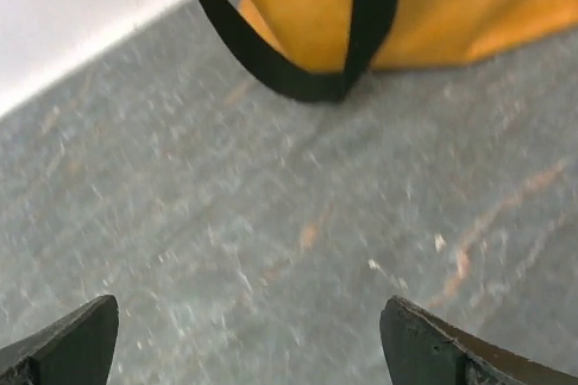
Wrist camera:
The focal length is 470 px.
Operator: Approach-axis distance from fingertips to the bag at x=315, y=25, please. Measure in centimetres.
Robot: Around 25.5 cm.
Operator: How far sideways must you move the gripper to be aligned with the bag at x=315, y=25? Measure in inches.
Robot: 2.0 in to the right.
